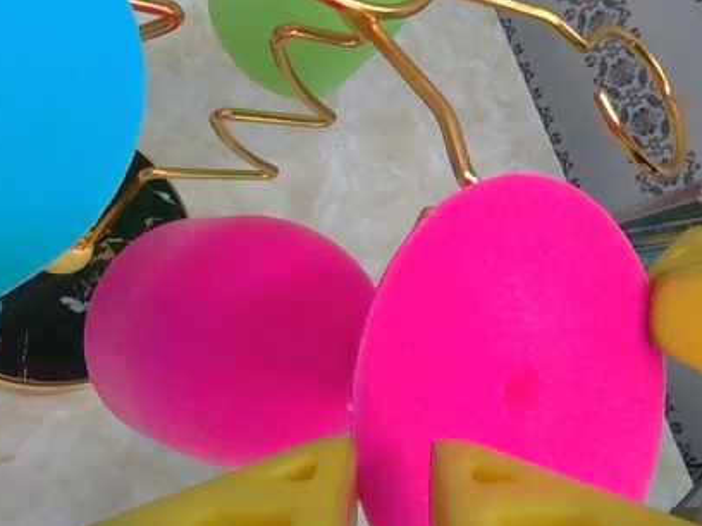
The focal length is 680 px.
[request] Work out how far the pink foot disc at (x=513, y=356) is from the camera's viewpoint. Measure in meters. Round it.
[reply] About 0.11 meters
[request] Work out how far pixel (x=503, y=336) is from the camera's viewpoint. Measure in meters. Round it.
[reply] About 0.11 meters
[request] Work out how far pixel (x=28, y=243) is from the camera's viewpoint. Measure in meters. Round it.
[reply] About 0.08 meters
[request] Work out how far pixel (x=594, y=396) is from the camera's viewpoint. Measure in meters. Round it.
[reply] About 0.12 meters
